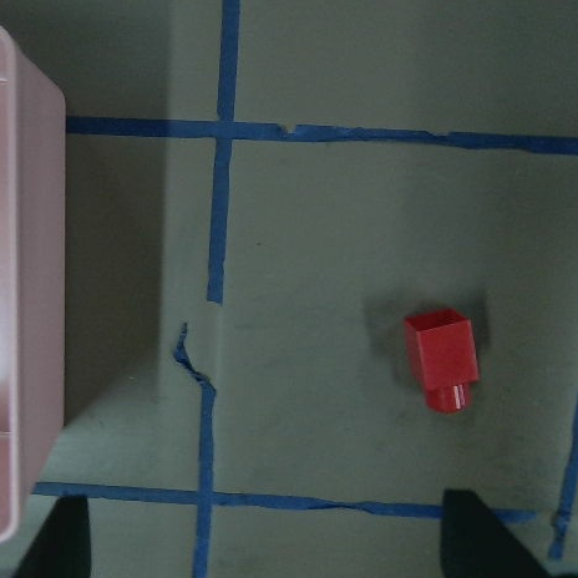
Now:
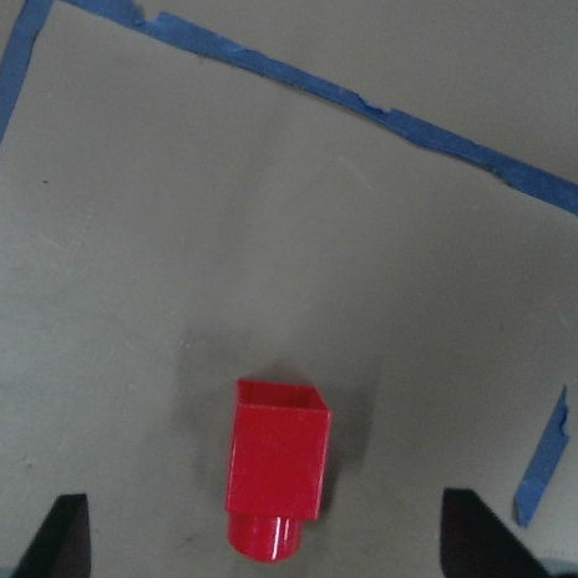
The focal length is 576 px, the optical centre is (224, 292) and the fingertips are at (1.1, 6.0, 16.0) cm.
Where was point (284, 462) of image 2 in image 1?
[451, 355]
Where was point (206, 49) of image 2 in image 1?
[328, 137]
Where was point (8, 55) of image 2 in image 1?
[215, 180]
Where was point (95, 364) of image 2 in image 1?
[317, 337]
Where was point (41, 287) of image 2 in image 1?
[274, 303]
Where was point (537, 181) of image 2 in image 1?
[550, 144]
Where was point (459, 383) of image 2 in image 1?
[536, 277]
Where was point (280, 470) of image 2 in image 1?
[450, 360]
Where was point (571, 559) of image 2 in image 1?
out of view
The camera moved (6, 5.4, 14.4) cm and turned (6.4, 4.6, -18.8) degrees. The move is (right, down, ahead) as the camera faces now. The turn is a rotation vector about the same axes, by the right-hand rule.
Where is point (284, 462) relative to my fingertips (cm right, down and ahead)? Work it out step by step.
Match in image 1: (451, 355)
Lens distortion: small
Without the rotation = (451, 355) rotated by (-6.4, -4.6, 18.8) degrees = (362, 480)
Disparity in x = 362 − 284 = 78 px
Pixels from centre = 362 − 224 = 138 px
Depth = (focal length × move right − pixels from centre × move ahead) ÷ disparity = (576 × 6 − 138 × 14.4) ÷ 78 = (3456 − 1987.2) ÷ 78 = 1468.8 ÷ 78 = 18.8 cm
Right of the camera = (x − centre x) × depth ÷ focal length = (284 − 224) × 18.8 ÷ 576 = 2.0 cm
Down from the camera = (y − centre y) × depth ÷ focal length = (462 − 292) × 18.8 ÷ 576 = 5.5 cm
Offset = (right, down, depth) − fingertips = (2.0, 5.5, 18.8) − (1.1, 6.0, 16.0) = (0.9, -0.5, 2.8) cm
Between the fingers? no
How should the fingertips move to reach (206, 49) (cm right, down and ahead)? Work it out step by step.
Match in image 1: (328, 137)
Lens distortion: small
Without the rotation = (328, 137) rotated by (-6.4, -4.6, 18.8) degrees = (312, 237)
Disparity in y = 237 − 49 = 188 px
Pixels from centre = 237 − 292 = -55 px
Depth = (focal length × move down − pixels from centre × move ahead) ÷ disparity = (576 × 5.4 − (-55) × 14.4) ÷ 188 = (3110.4 − (-792)) ÷ 188 = 3902.4 ÷ 188 = 20.8 cm
Right of the camera = (x − centre x) × depth ÷ focal length = (206 − 224) × 20.8 ÷ 576 = -0.7 cm
Down from the camera = (y − centre y) × depth ÷ focal length = (49 − 292) × 20.8 ÷ 576 = -8.8 cm
Offset = (right, down, depth) − fingertips = (-0.7, -8.8, 20.8) − (1.1, 6.0, 16.0) = (-1.8, -14.8, 4.8) cm
Between the fingers? no
